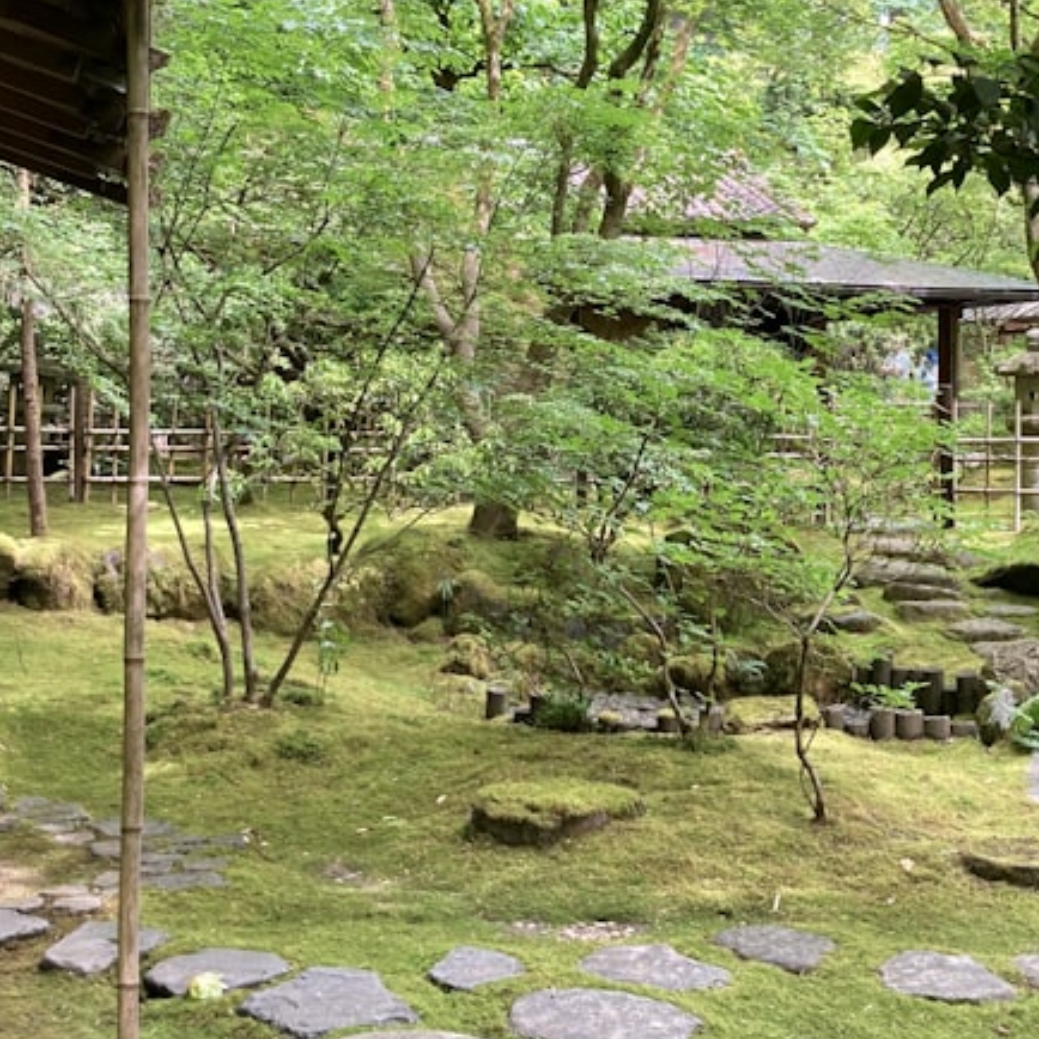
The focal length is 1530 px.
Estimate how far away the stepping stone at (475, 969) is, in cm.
507.0
